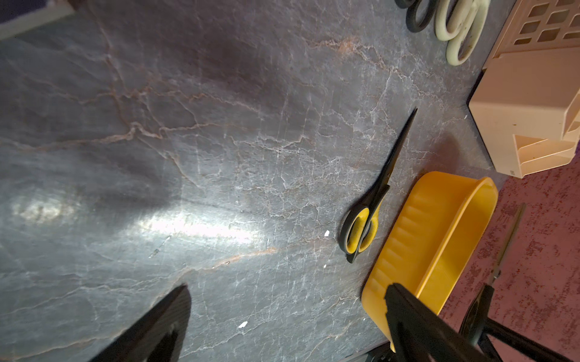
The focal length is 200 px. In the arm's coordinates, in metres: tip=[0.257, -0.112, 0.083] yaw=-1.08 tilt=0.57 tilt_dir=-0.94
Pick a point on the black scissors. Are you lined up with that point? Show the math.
Black scissors: at (359, 228)
Going straight down, the gripper lands at: (235, 218)
Gap right in the picture ≈ 0.134 m
Gap up in the picture ≈ -0.052 m
Picture right, in the arm's axes = (cos(yaw), sin(yaw)) = (cos(-1.08), sin(-1.08)) = (0.471, -0.882)
Picture up, in the arm's axes = (-sin(yaw), cos(yaw)) = (0.882, 0.471)
Move = gap right · picture right + gap up · picture up = 0.134 · (0.471, -0.882) + (-0.052) · (0.882, 0.471) = (0.017, -0.143) m
Target = tip + move = (0.257, -0.112) + (0.017, -0.143) = (0.274, -0.255) m
Distance to move = √(0.017² + (-0.143)²) = 0.144 m
Lined up (within 0.02 m)? 0.144 ≥ 0.02, so no
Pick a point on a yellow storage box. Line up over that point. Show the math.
Yellow storage box: at (444, 217)
Going straight down, the gripper lands at: (235, 218)
Gap right in the picture ≈ 0.226 m
Gap up in the picture ≈ -0.046 m
Picture right, in the arm's axes = (cos(yaw), sin(yaw)) = (cos(-1.08), sin(-1.08)) = (0.471, -0.882)
Picture up, in the arm's axes = (-sin(yaw), cos(yaw)) = (0.882, 0.471)
Move = gap right · picture right + gap up · picture up = 0.226 · (0.471, -0.882) + (-0.046) · (0.882, 0.471) = (0.066, -0.221) m
Target = tip + move = (0.257, -0.112) + (0.066, -0.221) = (0.323, -0.333) m
Distance to move = √(0.066² + (-0.221)²) = 0.231 m
Lined up before moving (within 0.02 m)? 0.231 ≥ 0.02, so no
